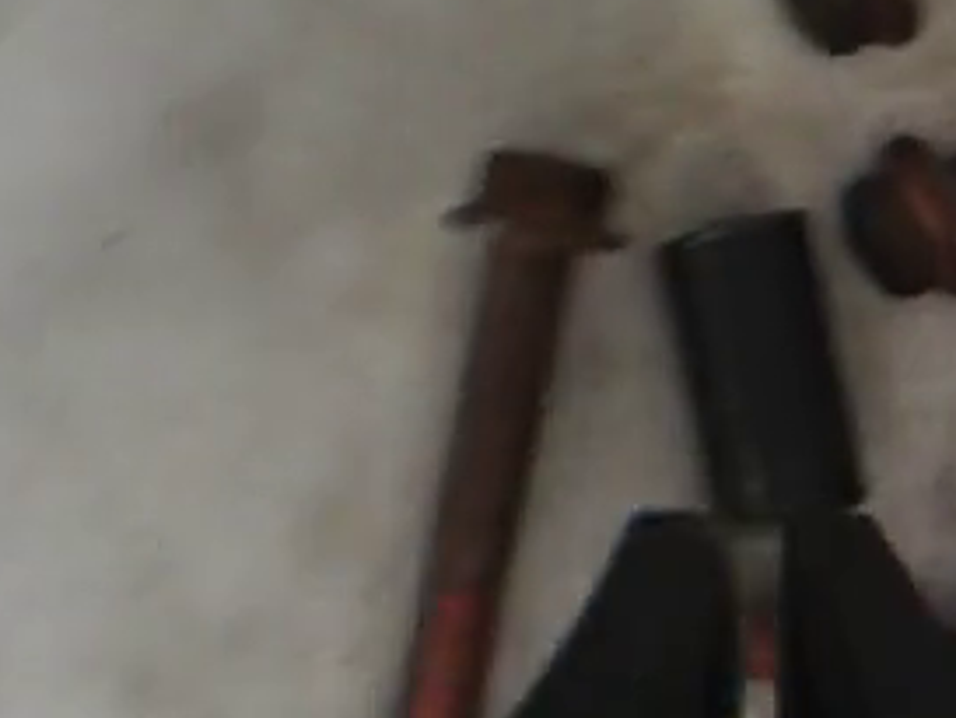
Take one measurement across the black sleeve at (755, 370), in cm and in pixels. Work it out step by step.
Real span ≈ 1.7 cm
Endpoints: (686, 386), (837, 352)
Span in pixels = sqrt((837 - 686)^2 + (386 - 352)^2) = 155 px
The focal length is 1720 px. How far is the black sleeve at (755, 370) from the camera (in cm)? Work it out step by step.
Depth = focal length * real span / span in pixels = 1720 * 1.7 / 155 = 18.9 cm
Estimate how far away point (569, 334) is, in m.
0.20
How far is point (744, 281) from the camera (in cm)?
18.8
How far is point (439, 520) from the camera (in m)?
0.19
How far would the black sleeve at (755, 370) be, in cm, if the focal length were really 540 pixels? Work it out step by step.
Depth = focal length * real span / span in pixels = 540 * 1.7 / 155 = 5.9 cm
